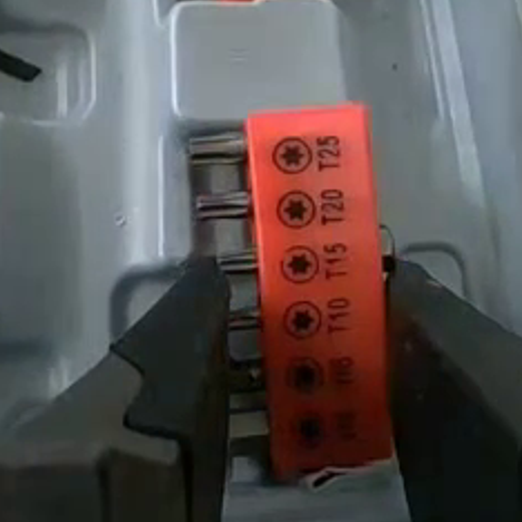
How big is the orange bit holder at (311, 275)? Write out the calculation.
Physical size ≈ 4.7 cm
Edges: (307, 108), (333, 464)
Apparent size = √((333 − 307)² + (464 − 108)²) = 357 px
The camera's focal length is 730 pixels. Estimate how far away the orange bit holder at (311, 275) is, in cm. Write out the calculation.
Distance from the camera = focal length × physical size ÷ apparent size = 730 × 4.7 ÷ 357 = 9.6 cm
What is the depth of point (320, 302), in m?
0.10
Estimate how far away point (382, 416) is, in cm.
9.4
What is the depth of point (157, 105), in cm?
11.3
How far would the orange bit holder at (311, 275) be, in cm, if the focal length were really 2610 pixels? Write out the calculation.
Distance from the camera = focal length × physical size ÷ apparent size = 2610 × 4.7 ÷ 357 = 34.4 cm
